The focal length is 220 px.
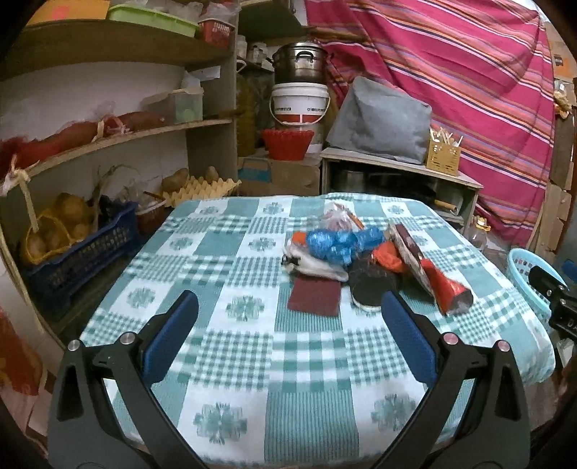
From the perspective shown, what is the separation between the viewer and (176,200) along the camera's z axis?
0.713 meters

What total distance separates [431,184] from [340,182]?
1.610 feet

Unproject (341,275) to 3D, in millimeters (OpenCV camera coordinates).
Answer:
(70, 61, 284)

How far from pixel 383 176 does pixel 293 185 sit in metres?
0.555

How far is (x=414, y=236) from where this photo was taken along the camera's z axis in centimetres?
42.3

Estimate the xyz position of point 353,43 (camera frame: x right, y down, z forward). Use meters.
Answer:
(0.368, -1.047, 0.881)

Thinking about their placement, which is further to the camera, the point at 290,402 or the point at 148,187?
the point at 148,187

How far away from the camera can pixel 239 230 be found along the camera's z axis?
1.440ft

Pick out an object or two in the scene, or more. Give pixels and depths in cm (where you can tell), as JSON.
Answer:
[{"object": "orange wrapper", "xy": [387, 254], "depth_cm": 25.8}, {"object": "dark blue crate", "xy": [79, 252]}, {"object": "white bucket", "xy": [299, 104], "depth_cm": 94.7}, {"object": "light blue basket", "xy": [523, 267]}, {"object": "green checked cloth", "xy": [230, 360], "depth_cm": 19.5}, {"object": "red snack bag", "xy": [441, 285], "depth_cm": 23.1}]

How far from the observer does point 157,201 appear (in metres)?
0.566

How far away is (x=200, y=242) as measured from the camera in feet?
1.301

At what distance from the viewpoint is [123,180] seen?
608 millimetres

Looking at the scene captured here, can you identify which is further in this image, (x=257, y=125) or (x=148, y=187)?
(x=257, y=125)

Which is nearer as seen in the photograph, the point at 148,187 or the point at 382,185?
the point at 148,187

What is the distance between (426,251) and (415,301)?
0.152m

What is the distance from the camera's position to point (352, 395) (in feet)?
0.522

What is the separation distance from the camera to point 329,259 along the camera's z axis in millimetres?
279

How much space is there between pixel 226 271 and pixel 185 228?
0.585ft
